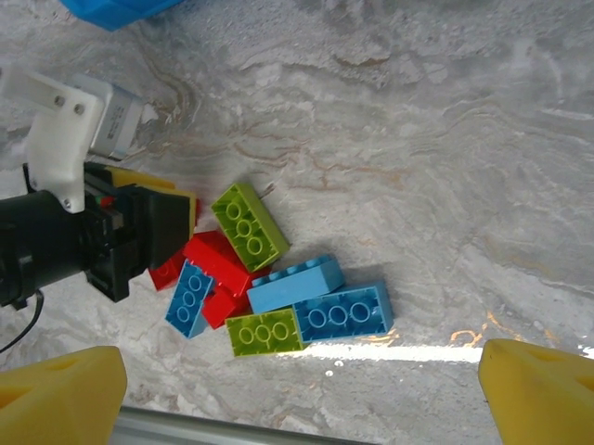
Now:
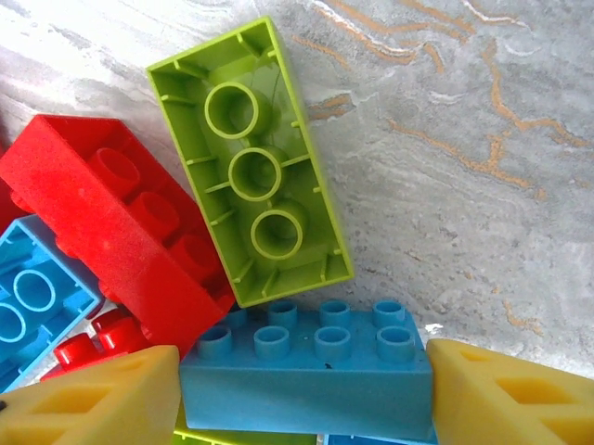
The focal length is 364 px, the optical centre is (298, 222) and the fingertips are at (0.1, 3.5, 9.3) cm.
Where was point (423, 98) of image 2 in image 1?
[295, 174]
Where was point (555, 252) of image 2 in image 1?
[362, 209]
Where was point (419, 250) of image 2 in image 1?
[316, 227]
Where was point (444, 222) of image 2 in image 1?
[319, 213]
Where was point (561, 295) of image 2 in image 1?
[373, 225]
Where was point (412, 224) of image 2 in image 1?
[310, 218]
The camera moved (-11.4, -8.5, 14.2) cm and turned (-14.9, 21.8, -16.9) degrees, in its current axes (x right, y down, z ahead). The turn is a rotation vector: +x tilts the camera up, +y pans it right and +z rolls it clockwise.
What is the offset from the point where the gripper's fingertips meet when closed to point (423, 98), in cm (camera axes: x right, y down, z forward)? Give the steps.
Same point in image 1: (295, 174)
Lens distortion: small
With the camera's turn undone = (295, 174) rotated by (14.9, -21.8, 16.9) degrees = (177, 43)
Parallax in x = 177 - 423 = -246 px
Pixels from centre = 177 - 298 = -121 px
Depth = (focal length * move right - pixels from centre * move ahead) / parallax = (364 * (-11.4) - (-121) * 14.2) / (-246) = (-4149.6 - (-1718.2)) / (-246) = -2431.4 / (-246) = 9.9 cm
Right of the camera = (x - centre x) * depth / focal length = (423 - 298) * 9.9 / 364 = 3.4 cm
Down from the camera = (y - centre y) * depth / focal length = (98 - 222) * 9.9 / 364 = -3.4 cm
From the fingertips = (right, down, depth) - fingertips = (3.4, -3.4, 9.9) - (0.1, 3.5, 9.3) = (3.3, -6.9, 0.6) cm
Between the fingers? no
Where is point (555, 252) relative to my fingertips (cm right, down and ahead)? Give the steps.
Same point in image 1: (362, 209)
Lens distortion: small
With the camera's turn undone = (362, 209) rotated by (14.9, -21.8, 16.9) degrees = (239, 110)
Parallax in x = 239 - 555 = -316 px
Pixels from centre = 239 - 298 = -59 px
Depth = (focal length * move right - pixels from centre * move ahead) / parallax = (364 * (-11.4) - (-59) * 14.2) / (-316) = (-4149.6 - (-837.8)) / (-316) = -3311.8 / (-316) = 10.5 cm
Right of the camera = (x - centre x) * depth / focal length = (555 - 298) * 10.5 / 364 = 7.4 cm
Down from the camera = (y - centre y) * depth / focal length = (252 - 222) * 10.5 / 364 = 0.9 cm
From the fingertips = (right, down, depth) - fingertips = (7.4, 0.9, 10.5) - (0.1, 3.5, 9.3) = (7.3, -2.6, 1.2) cm
Between the fingers? no
